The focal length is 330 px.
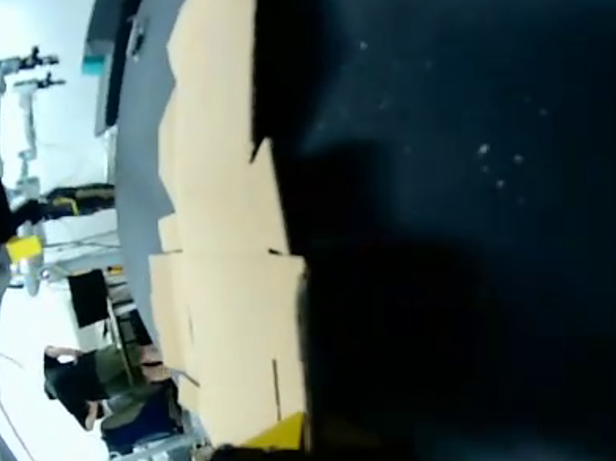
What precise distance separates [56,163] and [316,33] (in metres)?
3.11

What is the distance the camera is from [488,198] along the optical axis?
8.4 centimetres

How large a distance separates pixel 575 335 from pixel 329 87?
0.13 meters

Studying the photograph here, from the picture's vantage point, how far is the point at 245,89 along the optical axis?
0.16m

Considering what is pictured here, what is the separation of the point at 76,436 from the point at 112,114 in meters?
3.49

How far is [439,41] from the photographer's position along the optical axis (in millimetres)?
90

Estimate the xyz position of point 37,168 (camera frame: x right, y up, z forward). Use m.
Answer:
(-2.338, 0.673, 2.148)

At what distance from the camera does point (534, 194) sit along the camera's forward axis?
0.07 metres

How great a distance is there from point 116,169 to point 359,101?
0.77m

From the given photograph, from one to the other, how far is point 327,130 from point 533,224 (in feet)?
0.29

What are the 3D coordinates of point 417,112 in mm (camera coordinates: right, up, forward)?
(36, 40, 101)

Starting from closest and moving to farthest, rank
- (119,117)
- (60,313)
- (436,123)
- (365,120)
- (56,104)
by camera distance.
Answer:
1. (436,123)
2. (365,120)
3. (119,117)
4. (56,104)
5. (60,313)

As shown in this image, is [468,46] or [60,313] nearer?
[468,46]

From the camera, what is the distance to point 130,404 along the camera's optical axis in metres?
2.09

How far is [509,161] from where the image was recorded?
0.257 feet

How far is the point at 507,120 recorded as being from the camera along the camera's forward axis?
77mm

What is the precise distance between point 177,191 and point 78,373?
2.31 meters

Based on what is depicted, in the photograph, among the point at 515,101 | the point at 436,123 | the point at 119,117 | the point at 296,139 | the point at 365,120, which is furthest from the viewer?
the point at 119,117

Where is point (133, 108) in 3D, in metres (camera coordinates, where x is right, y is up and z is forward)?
(-0.308, 0.233, 0.510)

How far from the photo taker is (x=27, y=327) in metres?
2.22

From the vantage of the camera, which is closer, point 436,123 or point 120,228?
point 436,123

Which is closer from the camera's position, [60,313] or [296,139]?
[296,139]

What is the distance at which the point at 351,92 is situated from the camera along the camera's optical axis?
12.3cm
